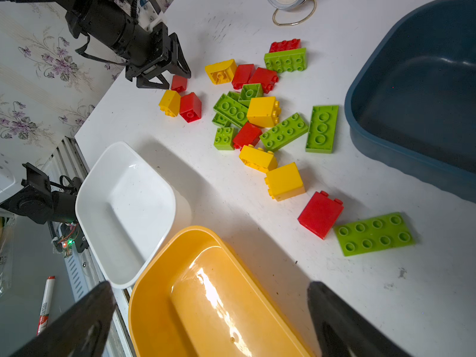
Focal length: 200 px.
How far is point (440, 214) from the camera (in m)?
0.201
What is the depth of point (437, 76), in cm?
23.4
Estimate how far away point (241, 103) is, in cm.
34.4
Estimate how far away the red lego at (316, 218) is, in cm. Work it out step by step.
Actual size ~ 4.0 cm
Edge pixels: (309, 230), (330, 199)
Apparent size = sqrt((330 - 309)**2 + (230 - 199)**2) = 37 px
Depth = focal length * actual size / apparent size = 200 * 4.0 / 37 = 21.6 cm
